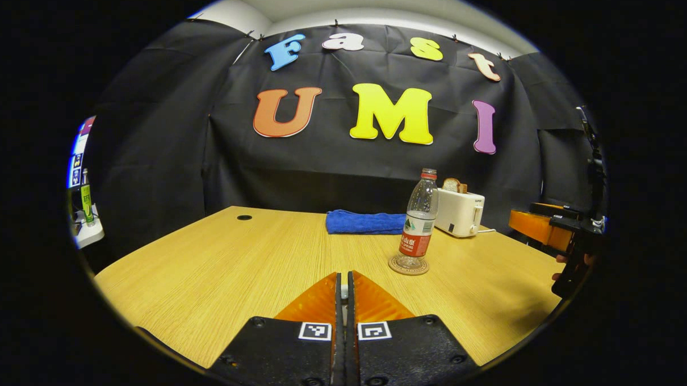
[request] Which one is deeper in the image, point (363, 145) or point (486, 278)?
[reply] point (363, 145)
[request] For point (482, 204) and point (308, 142), whose distance to the camera is larger?
[reply] point (308, 142)
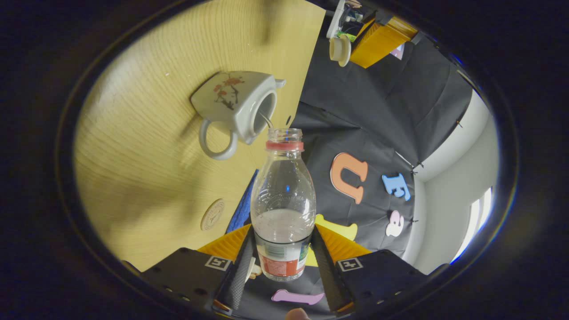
[request] Which one is deeper in the image, point (319, 129) or point (330, 199)?
[reply] point (319, 129)
[request] For point (358, 110) and point (352, 261), whose distance to the camera is larger?
[reply] point (358, 110)
